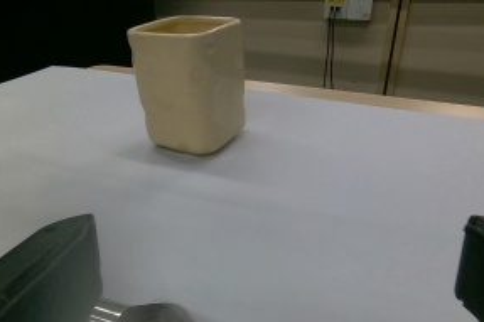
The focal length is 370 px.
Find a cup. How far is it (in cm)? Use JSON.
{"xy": [188, 80], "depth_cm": 29.9}
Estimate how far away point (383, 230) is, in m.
0.249
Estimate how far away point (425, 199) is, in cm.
27.6
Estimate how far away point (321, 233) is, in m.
0.250
